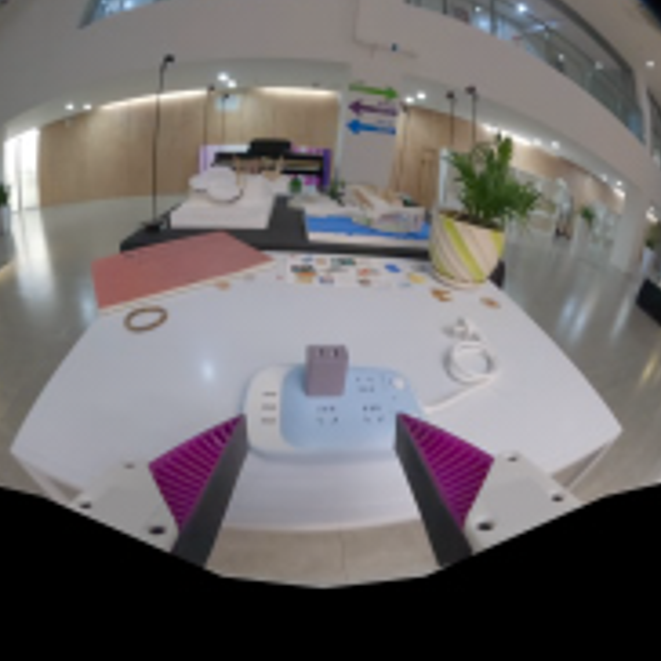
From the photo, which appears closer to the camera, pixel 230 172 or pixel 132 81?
pixel 230 172

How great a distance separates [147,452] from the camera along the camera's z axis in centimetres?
25.4

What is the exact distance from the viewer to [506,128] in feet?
14.100

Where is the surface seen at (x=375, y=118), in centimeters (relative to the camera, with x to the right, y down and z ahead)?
(55.1, -245.9, 307.8)

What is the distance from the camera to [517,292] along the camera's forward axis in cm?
290.1

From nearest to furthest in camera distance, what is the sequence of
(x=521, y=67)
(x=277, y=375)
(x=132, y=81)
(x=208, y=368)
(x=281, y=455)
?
(x=281, y=455)
(x=277, y=375)
(x=208, y=368)
(x=521, y=67)
(x=132, y=81)

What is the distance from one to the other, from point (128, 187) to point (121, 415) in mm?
6374

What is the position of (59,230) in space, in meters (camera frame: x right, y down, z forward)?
(-4.100, -1.380, 3.250)

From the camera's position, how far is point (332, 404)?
0.994ft

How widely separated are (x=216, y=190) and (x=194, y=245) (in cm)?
39.9

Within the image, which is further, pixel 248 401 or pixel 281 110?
pixel 281 110

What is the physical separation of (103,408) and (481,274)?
710mm

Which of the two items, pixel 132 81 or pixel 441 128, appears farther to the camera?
pixel 441 128

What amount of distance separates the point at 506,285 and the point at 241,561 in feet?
11.033

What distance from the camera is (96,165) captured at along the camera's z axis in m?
4.273

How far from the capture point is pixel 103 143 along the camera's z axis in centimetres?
407.3

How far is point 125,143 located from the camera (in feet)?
13.831

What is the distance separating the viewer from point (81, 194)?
4508 mm

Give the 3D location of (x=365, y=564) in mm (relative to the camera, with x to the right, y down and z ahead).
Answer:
(113, 757, 796)

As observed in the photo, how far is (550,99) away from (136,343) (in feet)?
18.428

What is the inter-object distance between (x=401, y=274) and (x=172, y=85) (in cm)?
537.0

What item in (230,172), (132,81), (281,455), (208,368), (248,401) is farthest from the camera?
(132,81)

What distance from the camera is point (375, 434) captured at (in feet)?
0.923
